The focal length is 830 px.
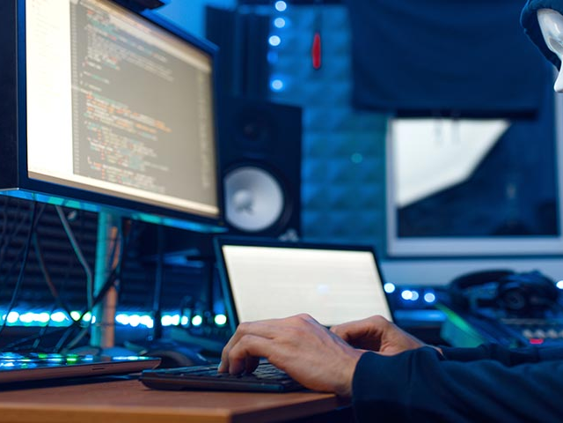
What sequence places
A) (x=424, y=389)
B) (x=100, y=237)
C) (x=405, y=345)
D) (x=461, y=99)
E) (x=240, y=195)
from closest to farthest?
(x=424, y=389)
(x=405, y=345)
(x=100, y=237)
(x=240, y=195)
(x=461, y=99)

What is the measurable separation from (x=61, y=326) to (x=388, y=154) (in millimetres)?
1752

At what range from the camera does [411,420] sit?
0.74 meters

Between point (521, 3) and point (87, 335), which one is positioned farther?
point (521, 3)

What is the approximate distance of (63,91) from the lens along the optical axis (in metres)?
1.20

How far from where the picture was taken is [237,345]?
0.85 meters

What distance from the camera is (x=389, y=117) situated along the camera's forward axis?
310cm

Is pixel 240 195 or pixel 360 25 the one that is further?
pixel 360 25

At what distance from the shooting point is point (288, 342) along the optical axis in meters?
0.82

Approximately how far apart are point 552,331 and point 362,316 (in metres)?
0.48

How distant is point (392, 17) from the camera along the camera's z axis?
10.1 feet

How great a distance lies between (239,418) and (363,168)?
2532 millimetres

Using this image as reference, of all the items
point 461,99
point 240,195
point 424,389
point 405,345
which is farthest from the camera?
point 461,99

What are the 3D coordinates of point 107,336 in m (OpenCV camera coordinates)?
(-0.31, 0.22, 1.52)

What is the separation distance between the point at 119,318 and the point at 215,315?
8.0 inches

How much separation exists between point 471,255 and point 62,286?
1.79m

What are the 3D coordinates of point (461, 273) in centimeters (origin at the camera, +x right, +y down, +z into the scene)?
(63, 22, 288)

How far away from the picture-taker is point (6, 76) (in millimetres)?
1104

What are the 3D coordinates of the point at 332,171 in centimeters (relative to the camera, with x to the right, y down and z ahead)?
(19, -15, 305)

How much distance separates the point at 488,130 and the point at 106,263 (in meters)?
2.05

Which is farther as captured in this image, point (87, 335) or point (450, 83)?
point (450, 83)

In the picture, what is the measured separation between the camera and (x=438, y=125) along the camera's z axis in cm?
318

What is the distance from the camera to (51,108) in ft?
3.81
